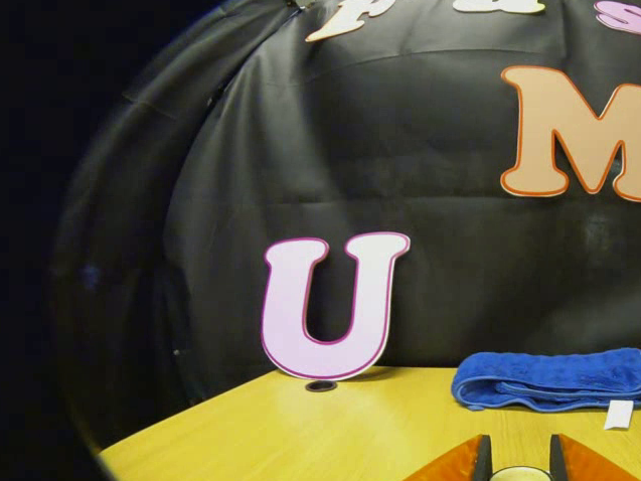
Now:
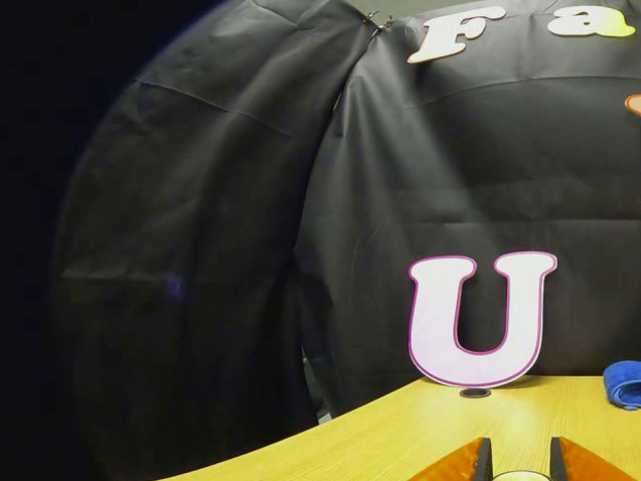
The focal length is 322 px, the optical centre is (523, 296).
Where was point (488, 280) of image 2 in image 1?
[339, 263]
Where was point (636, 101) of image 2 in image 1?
[514, 72]
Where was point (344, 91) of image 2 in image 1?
[238, 71]
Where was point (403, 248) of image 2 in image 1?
[260, 230]
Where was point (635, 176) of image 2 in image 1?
[500, 150]
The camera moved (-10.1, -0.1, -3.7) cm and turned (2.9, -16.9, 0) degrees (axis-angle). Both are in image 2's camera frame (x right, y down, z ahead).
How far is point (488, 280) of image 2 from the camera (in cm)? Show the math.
Match in image 1: (339, 263)
Lens distortion: too large to triangulate
Depth ≈ 62.8 cm
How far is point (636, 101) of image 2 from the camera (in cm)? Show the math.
Match in image 1: (514, 72)
Lens distortion: too large to triangulate
Depth ≈ 51.1 cm
